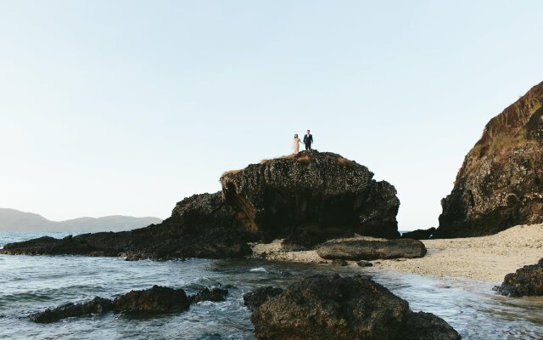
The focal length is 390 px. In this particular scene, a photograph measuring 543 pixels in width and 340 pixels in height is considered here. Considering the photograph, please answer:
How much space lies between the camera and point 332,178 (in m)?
36.8

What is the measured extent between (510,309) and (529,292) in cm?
265

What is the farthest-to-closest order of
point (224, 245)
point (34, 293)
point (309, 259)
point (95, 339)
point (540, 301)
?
point (224, 245) > point (309, 259) > point (34, 293) > point (540, 301) > point (95, 339)

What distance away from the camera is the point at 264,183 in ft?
121

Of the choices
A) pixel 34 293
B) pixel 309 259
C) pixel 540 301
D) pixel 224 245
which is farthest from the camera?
pixel 224 245

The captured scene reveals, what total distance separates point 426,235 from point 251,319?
110ft

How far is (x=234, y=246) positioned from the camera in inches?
1369

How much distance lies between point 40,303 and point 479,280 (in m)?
20.2

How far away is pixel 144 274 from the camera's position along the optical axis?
25.5 m

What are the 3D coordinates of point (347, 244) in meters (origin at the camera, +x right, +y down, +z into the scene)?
(5.47, 5.34, 28.11)

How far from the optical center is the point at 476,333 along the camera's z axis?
10758mm

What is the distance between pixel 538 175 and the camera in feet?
103

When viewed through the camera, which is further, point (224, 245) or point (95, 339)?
point (224, 245)

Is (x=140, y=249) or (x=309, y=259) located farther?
(x=140, y=249)

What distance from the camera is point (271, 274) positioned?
23.4 metres

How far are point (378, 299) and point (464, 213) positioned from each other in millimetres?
30326

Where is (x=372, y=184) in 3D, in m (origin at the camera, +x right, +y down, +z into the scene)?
(9.82, 1.37, 38.12)

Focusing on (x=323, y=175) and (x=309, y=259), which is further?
(x=323, y=175)

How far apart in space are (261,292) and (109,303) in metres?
5.99

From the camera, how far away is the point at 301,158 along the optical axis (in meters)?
38.3

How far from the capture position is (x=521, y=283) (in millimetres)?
15047

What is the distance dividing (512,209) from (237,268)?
22.9m

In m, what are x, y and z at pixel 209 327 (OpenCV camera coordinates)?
(-2.02, 5.09, 12.62)
